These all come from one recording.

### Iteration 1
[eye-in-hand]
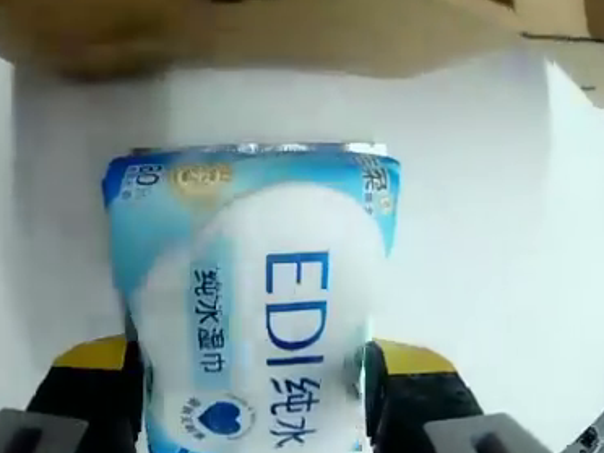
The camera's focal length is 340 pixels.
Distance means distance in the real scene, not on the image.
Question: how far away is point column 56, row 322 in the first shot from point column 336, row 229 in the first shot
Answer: 15.9 centimeters

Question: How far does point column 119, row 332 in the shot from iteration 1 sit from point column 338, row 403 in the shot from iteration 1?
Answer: 11.7 centimeters


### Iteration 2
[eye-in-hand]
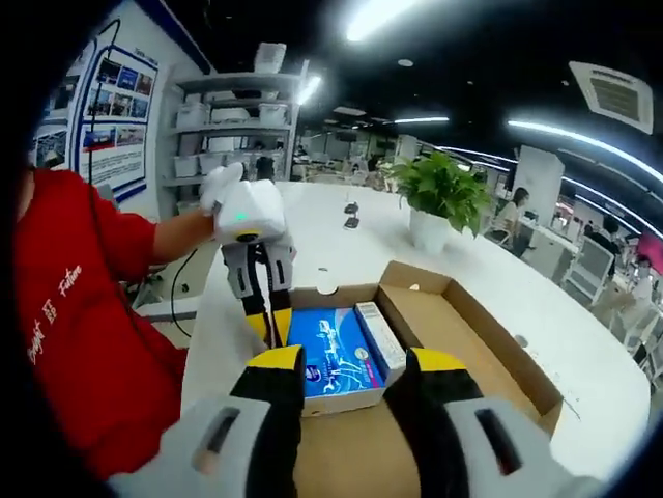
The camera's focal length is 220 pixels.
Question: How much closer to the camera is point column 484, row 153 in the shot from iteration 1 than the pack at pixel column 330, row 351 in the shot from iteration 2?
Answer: 4.8 centimeters

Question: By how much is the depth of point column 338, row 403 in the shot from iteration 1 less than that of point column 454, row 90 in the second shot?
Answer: 239.9 centimeters

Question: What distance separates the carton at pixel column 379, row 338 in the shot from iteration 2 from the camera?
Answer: 25.2 centimeters

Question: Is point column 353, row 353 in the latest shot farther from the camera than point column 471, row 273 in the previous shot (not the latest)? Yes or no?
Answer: yes

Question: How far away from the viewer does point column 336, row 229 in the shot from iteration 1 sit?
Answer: 8.6 centimeters

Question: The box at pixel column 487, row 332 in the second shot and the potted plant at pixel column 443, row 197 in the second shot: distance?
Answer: 43.8 centimeters

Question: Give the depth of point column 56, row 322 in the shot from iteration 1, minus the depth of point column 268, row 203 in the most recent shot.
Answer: -5.4 centimeters

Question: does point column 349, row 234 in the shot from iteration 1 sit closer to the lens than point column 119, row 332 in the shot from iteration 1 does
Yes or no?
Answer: yes

